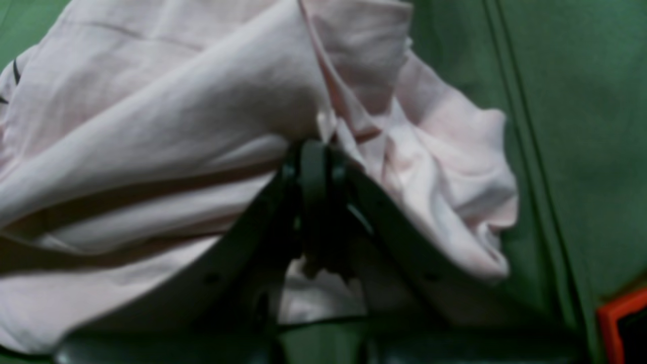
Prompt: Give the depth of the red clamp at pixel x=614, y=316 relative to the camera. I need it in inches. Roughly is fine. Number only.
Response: 4

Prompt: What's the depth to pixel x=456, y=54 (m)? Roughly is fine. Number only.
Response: 0.13

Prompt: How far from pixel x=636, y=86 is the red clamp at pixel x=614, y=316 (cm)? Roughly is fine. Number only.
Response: 9

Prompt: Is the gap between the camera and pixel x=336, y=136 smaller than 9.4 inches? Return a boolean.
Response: true

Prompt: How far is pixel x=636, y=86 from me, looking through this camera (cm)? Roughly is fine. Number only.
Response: 11

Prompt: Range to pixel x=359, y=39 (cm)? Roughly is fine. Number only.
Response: 11

